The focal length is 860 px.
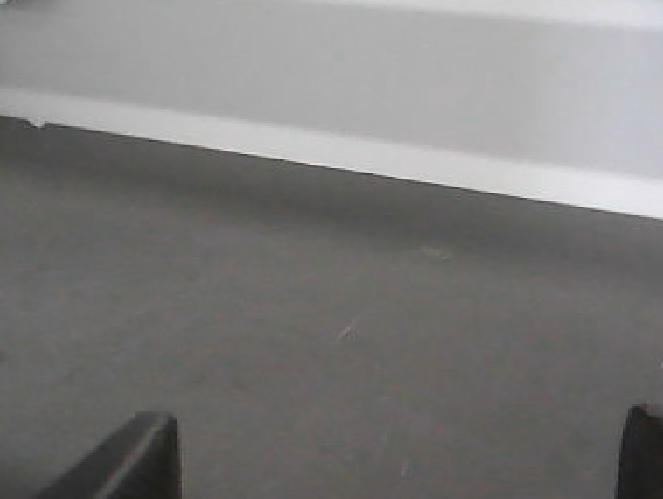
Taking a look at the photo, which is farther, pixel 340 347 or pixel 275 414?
pixel 340 347

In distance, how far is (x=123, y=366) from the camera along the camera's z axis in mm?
507

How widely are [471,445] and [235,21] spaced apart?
0.54m

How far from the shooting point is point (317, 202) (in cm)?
76.0

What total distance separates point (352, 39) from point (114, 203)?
0.26 meters

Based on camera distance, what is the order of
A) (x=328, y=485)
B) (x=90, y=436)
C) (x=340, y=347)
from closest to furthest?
(x=328, y=485) → (x=90, y=436) → (x=340, y=347)

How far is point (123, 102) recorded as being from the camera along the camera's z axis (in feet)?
3.08

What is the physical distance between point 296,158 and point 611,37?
0.32 meters

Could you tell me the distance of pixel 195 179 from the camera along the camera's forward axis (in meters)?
0.81

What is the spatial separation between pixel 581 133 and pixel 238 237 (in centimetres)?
30.2

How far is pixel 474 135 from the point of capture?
2.541 ft

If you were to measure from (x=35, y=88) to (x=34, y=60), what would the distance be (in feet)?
0.10

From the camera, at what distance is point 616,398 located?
47.2 centimetres

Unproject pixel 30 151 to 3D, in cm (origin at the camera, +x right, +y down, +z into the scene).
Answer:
(-29.4, -9.7, 89.0)

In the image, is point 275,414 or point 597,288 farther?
point 597,288

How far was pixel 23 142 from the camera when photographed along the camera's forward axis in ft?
3.00

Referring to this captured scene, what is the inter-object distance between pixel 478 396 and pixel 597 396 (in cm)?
6.7

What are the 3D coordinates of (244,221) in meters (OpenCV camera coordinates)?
(-0.070, -0.023, 0.717)

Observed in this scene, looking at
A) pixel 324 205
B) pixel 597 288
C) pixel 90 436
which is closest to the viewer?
pixel 90 436

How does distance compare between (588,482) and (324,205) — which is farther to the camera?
(324,205)

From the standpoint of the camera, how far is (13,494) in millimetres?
405

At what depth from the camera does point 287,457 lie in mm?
426

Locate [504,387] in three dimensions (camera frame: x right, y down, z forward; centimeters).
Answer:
(9.8, 7.8, 48.2)
